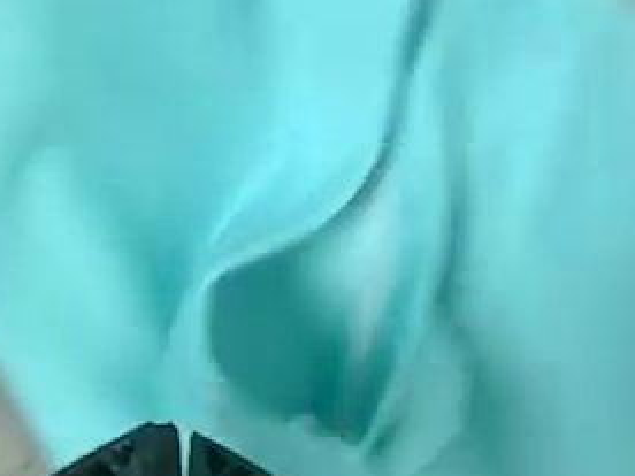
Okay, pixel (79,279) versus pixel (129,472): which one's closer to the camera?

pixel (129,472)

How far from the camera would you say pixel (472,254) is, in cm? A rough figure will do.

20 cm

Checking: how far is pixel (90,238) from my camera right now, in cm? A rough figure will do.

17 cm

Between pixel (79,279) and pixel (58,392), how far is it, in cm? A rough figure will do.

2 cm

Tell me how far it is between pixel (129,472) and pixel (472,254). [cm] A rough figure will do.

10 cm

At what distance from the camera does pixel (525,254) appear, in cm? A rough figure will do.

20 cm

